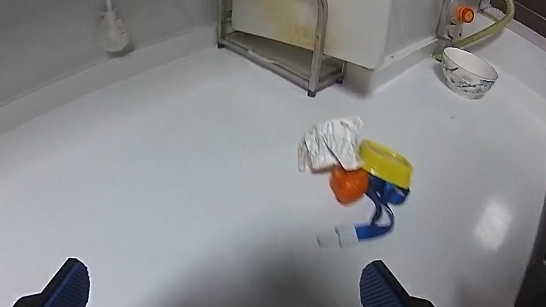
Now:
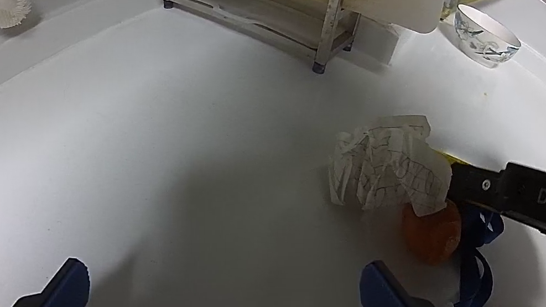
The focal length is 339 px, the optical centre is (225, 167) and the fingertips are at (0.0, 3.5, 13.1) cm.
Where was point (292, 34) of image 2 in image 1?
[295, 70]
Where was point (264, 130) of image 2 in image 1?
[263, 127]
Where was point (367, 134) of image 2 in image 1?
[316, 128]
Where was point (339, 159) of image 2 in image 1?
[302, 142]
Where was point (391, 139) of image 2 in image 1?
[330, 127]
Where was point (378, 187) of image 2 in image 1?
[320, 155]
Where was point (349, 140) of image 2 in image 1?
[310, 133]
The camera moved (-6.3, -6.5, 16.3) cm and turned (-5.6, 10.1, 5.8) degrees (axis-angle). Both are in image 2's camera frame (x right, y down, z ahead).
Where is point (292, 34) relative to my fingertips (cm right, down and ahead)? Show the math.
Same point in image 1: (295, 70)
Lens distortion: small
Without the rotation = (295, 70) rotated by (5.6, -10.1, -5.8) degrees = (224, 31)
Shift in x = 224 − 292 = -68 px
Pixels from centre = 224 − 225 = -1 px
Depth = (focal length × move right − pixels from centre × move ahead) / shift = (339 × (-6.3) − (-1) × 16.3) / (-68) = (-2135.7 − (-16.3)) / (-68) = -2119.4 / (-68) = 31.2 cm
Right of the camera ≈ 6.6 cm
Down from the camera ≈ -13.1 cm
From the fingertips = (right, down, depth) − fingertips = (6.6, -13.1, 31.2) − (0.0, 3.5, 13.1) = (6.6, -16.6, 18.1) cm
Would closing now pinch that exact spot? no
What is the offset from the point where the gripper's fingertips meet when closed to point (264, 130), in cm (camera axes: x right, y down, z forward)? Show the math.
Same point in image 1: (263, 127)
Lens distortion: small
Without the rotation = (263, 127) rotated by (5.6, -10.1, -5.8) degrees = (197, 92)
Shift in x = 197 − 264 = -67 px
Pixels from centre = 197 − 225 = -28 px
Depth = (focal length × move right − pixels from centre × move ahead) / shift = (339 × (-6.3) − (-28) × 16.3) / (-67) = (-2135.7 − (-456.4)) / (-67) = -1679.3 / (-67) = 25.1 cm
Right of the camera = (x − centre x) × depth / focal length = (264 − 225) × 25.1 / 339 = 2.9 cm
Down from the camera = (y − centre y) × depth / focal length = (130 − 167) × 25.1 / 339 = -2.7 cm
From the fingertips = (right, down, depth) − fingertips = (2.9, -2.7, 25.1) − (0.0, 3.5, 13.1) = (2.9, -6.2, 12.0) cm
Would closing now pinch that exact spot? no
